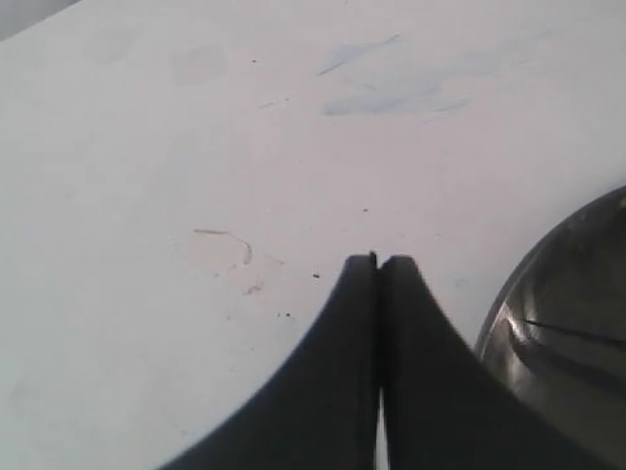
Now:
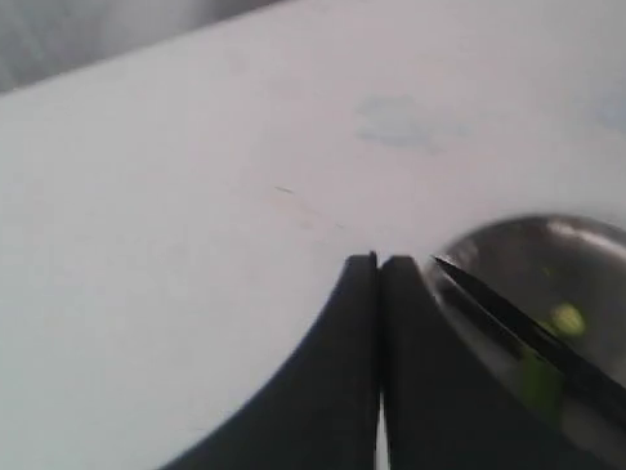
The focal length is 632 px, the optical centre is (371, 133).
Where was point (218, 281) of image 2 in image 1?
[107, 425]
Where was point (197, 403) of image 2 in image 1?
out of view
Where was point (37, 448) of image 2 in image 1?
out of view
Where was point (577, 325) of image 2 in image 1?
out of view
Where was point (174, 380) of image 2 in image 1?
out of view
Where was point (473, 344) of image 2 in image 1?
[611, 445]
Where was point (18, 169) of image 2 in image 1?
out of view
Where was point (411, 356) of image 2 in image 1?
on the gripper
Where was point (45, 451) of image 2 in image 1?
out of view
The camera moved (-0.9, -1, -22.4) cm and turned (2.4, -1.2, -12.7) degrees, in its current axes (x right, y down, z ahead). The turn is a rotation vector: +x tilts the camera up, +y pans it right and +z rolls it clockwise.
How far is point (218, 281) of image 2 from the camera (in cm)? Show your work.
In image 1: (107, 425)
Lens distortion: small
With the camera's turn undone = (107, 425) rotated by (-2.4, 1.2, 12.7) degrees = (57, 390)
Shift in x = 57 − 218 = -161 px
Pixels from centre = 57 − 371 = -314 px
Depth = (focal length × move right − pixels from centre × move ahead) ÷ shift = (632 × (-0.9) − (-314) × (-22.4)) ÷ (-161) = (-568.8 − 7033.6) ÷ (-161) = -7602.4 ÷ (-161) = 47.2 cm
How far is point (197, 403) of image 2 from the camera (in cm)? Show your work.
In image 1: out of view, so can't triangulate
Estimated depth ≈ 41.7 cm
